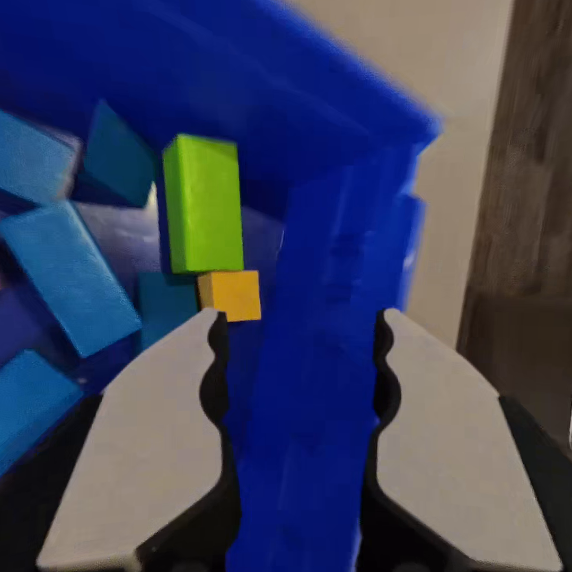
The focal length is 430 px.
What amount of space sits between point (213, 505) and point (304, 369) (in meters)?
0.150

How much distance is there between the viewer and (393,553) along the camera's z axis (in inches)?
2.59

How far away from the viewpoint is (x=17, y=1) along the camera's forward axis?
16.6cm

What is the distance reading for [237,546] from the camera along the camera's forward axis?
0.213 metres

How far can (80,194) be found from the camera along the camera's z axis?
0.215m

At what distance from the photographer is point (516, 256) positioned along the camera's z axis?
1472 mm

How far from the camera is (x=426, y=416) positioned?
3.24 inches

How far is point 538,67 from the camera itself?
1.545 m

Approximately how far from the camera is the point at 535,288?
1522mm

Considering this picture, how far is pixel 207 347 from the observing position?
10.5 cm

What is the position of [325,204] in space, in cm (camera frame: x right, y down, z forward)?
(2.2, -4.1, 23.7)

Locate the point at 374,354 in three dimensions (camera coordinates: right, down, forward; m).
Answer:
(0.027, 0.021, 0.124)

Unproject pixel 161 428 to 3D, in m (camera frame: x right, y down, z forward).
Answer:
(-0.024, 0.028, 0.081)
